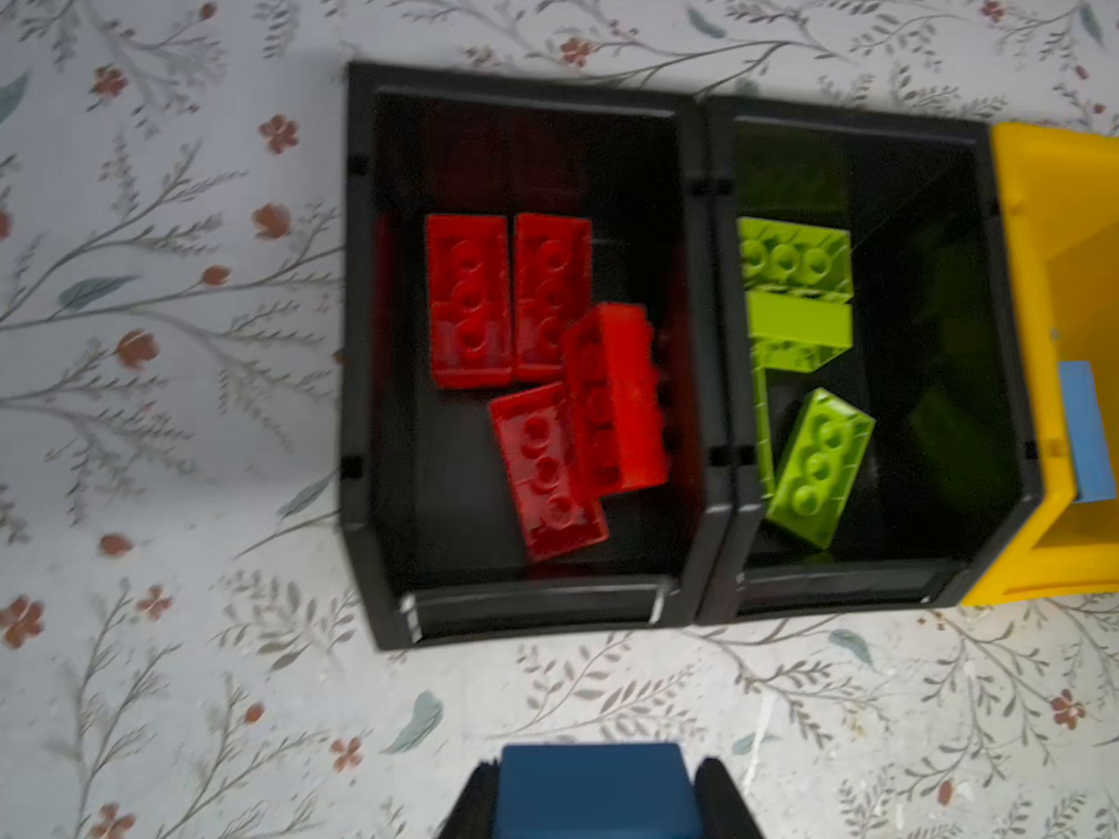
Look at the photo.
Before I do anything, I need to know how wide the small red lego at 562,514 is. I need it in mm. 27mm.
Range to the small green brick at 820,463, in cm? 25.7cm.
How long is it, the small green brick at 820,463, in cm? 6.4cm.
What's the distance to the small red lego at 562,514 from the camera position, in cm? 22.6cm.
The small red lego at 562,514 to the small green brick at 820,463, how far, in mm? 123mm.
